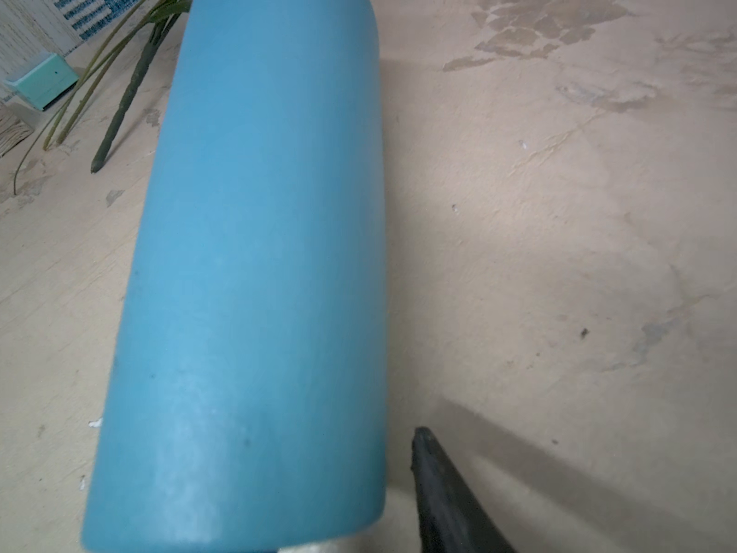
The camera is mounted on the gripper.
How far does the spot at pixel (198, 123) lie from the point of view of this shot, in centimetres? No need to be exact. Answer in a sentence.
The camera is 9 cm from the spot at pixel (198, 123).
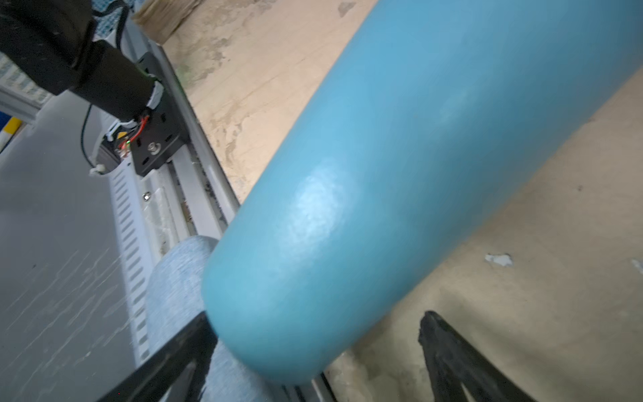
How far does the spot at pixel (252, 293) lie from the point of view of this shot, in centimetres? No need to be exact. Answer in a sentence.
The camera is 8 cm from the spot at pixel (252, 293).
